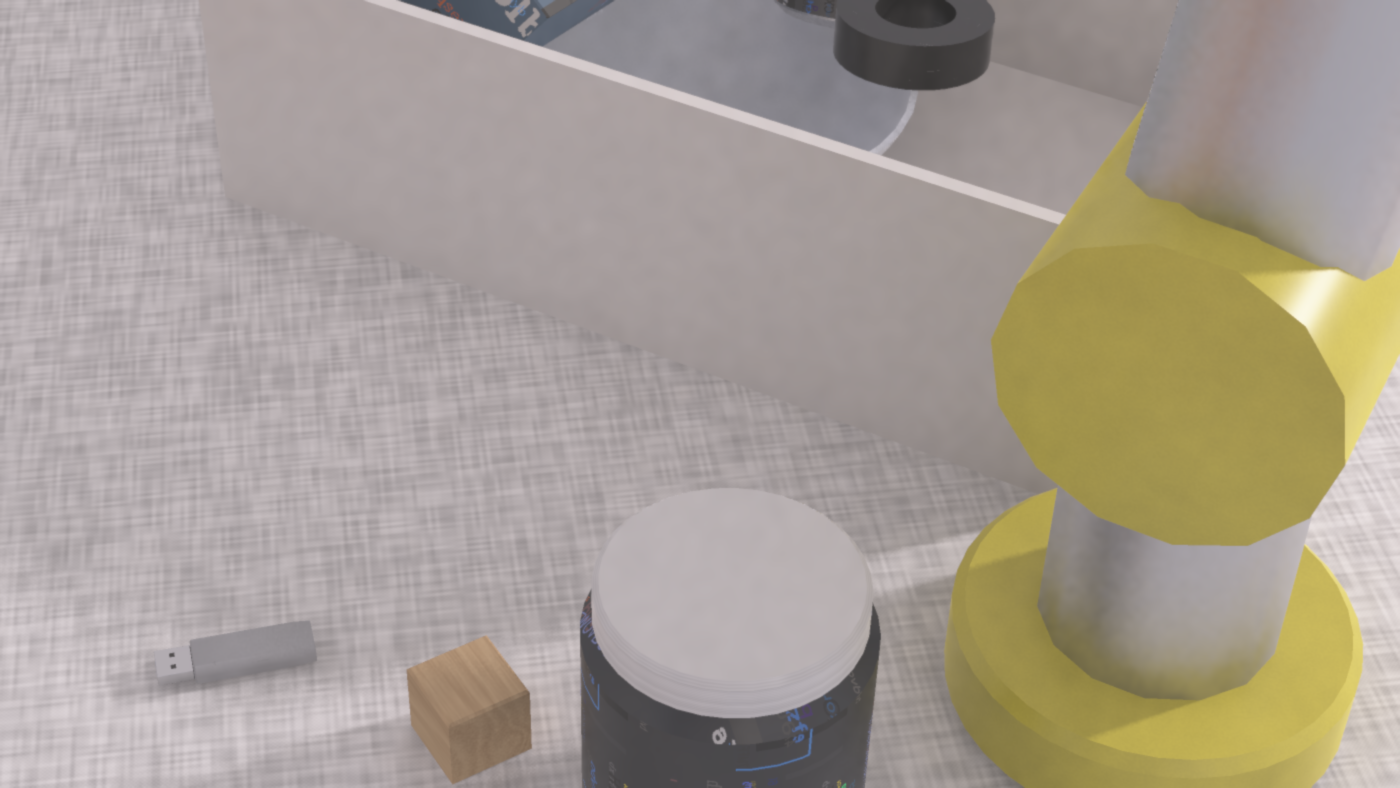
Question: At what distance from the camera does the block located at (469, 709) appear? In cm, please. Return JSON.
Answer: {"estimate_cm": 73.4}

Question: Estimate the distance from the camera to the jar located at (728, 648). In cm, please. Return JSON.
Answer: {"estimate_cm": 64.4}

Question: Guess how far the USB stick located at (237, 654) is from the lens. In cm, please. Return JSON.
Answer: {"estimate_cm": 77.6}

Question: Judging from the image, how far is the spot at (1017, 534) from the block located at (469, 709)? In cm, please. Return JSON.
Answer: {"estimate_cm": 19.5}

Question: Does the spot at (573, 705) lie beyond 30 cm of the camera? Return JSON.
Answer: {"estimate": true}

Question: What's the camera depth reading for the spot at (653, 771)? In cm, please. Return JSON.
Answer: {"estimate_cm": 66.0}

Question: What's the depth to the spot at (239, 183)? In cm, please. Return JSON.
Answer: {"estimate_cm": 97.1}

